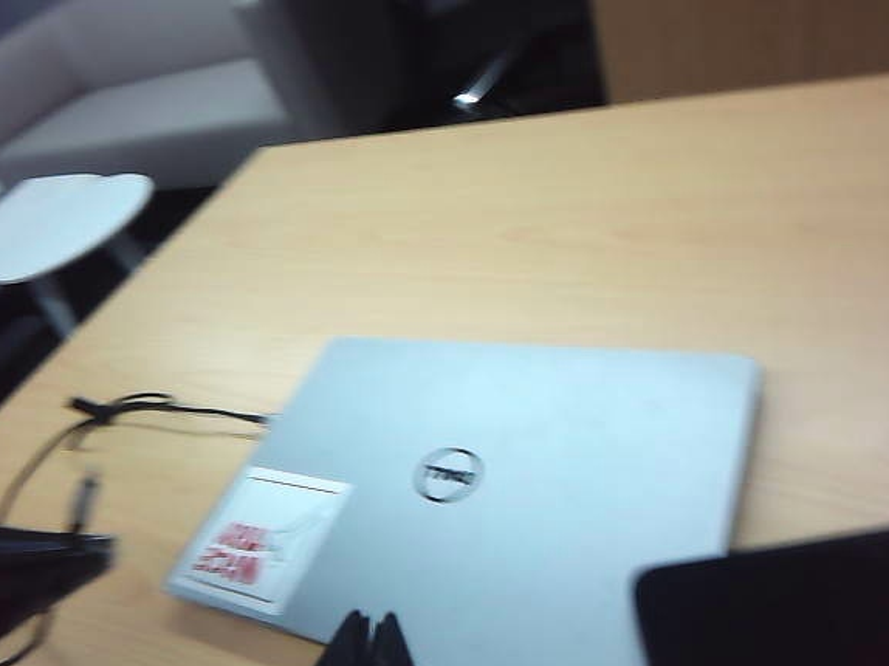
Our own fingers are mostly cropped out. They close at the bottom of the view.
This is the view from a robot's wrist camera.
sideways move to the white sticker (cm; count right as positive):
-11
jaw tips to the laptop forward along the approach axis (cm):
26
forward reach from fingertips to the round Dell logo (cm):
28
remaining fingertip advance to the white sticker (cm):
25
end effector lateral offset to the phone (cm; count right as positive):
16
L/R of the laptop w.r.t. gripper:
right
